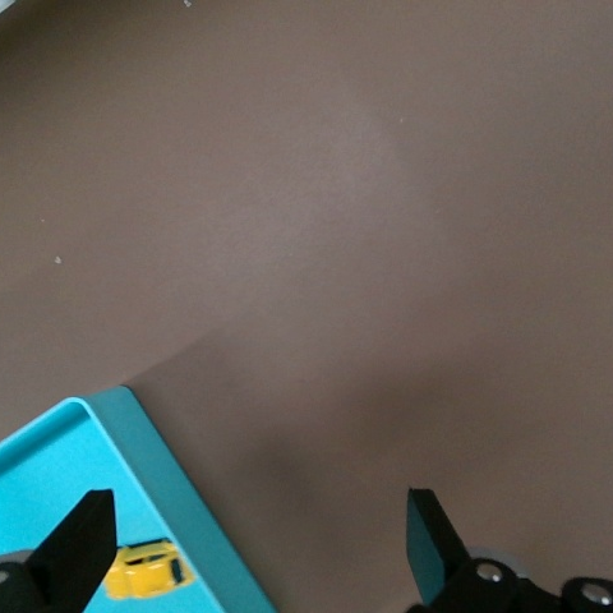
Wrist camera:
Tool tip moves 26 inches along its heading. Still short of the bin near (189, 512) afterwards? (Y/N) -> N
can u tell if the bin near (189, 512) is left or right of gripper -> left
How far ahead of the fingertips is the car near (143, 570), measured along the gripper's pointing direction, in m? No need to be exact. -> 0.30 metres
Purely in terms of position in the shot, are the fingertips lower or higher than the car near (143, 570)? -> higher
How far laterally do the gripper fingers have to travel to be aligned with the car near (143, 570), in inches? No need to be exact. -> 5 inches to the left
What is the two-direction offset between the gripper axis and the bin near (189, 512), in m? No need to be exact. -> 0.09 metres to the left, 0.15 metres down
